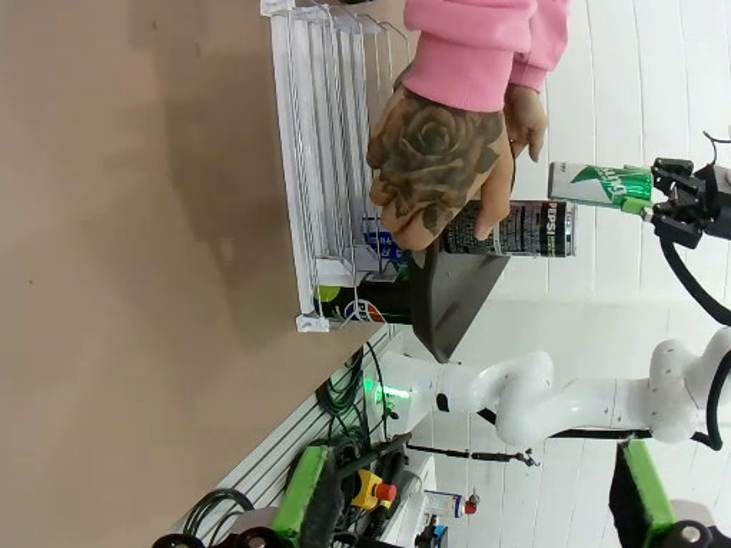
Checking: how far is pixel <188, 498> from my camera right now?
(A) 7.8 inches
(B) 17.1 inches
(B) 17.1 inches
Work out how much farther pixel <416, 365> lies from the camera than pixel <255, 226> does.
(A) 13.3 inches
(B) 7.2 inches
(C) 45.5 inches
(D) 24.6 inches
(D) 24.6 inches
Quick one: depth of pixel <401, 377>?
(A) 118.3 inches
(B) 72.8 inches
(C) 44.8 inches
(C) 44.8 inches
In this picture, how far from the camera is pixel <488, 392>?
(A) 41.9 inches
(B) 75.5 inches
(A) 41.9 inches
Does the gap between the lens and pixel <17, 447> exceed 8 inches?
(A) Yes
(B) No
(A) Yes
